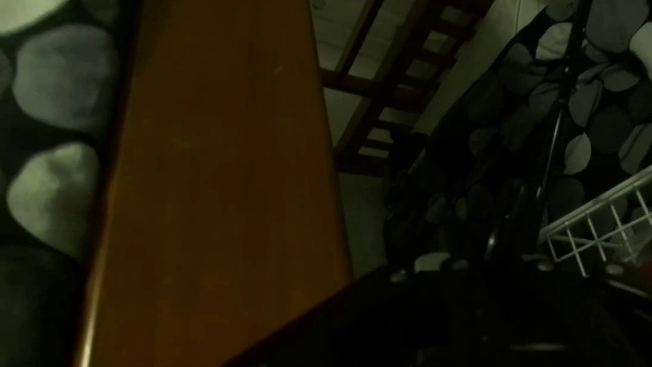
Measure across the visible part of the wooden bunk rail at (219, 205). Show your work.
Real size ≈ 8.9 cm
Endpoints: (110, 184), (344, 230)
Apparent size = √((344 - 110)² + (230 - 184)²) = 238 px
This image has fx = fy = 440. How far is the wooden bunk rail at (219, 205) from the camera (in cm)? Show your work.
Distance = focal length · real size / apparent size = 440 · 8.9 / 238 = 16.5 cm
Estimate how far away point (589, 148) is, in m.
0.809
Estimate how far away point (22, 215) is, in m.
0.136
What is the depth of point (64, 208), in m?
0.144
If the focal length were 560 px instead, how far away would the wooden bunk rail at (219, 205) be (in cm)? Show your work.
Distance = focal length · real size / apparent size = 560 · 8.9 / 238 = 20.9 cm
